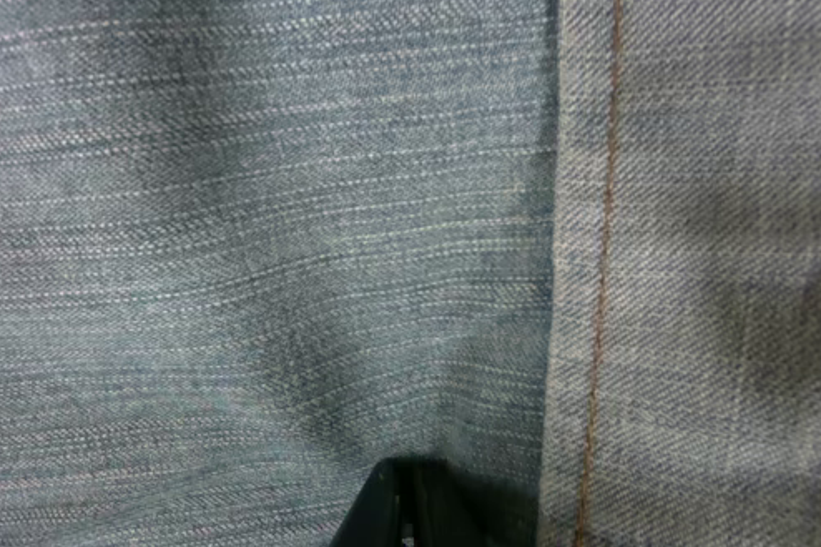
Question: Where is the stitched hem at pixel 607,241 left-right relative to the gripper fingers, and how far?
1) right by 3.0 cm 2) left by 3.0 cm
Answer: 1

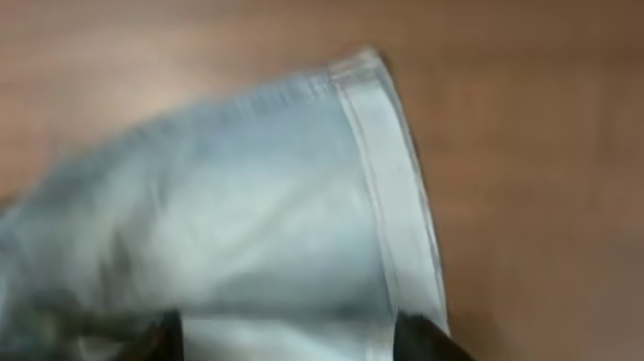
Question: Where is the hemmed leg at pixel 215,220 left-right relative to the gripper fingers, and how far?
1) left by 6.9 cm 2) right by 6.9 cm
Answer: 1

